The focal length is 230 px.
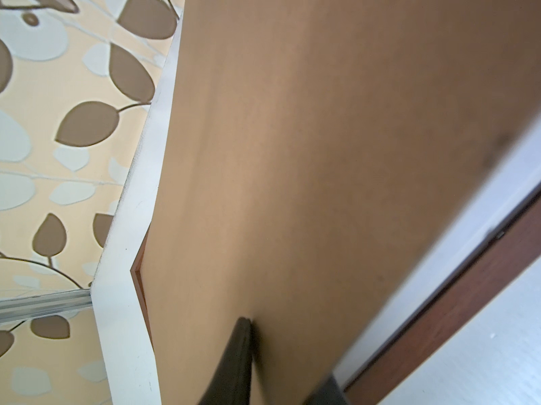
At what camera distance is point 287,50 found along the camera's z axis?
91 millimetres

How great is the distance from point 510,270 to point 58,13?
1.974 ft

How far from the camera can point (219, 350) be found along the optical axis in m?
0.120

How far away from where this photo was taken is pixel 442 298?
0.133 m

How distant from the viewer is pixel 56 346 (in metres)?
0.518

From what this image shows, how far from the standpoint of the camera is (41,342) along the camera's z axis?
1.682 ft

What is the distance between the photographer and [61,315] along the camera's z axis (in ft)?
1.875

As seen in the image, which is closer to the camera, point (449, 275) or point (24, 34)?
point (449, 275)

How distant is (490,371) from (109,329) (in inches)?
23.56

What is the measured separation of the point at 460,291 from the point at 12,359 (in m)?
0.764

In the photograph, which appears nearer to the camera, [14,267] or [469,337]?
[469,337]

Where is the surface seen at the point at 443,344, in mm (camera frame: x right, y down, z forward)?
(102, 78, 131)

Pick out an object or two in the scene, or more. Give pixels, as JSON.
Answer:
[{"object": "plain brown backing board", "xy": [302, 158]}]

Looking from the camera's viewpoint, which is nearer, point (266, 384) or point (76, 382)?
point (266, 384)

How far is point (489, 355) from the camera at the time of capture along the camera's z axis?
121 millimetres

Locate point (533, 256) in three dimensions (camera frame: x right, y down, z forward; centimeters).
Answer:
(13.4, 2.6, 11.3)

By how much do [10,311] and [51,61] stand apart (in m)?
0.514

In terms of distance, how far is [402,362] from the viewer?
142 millimetres
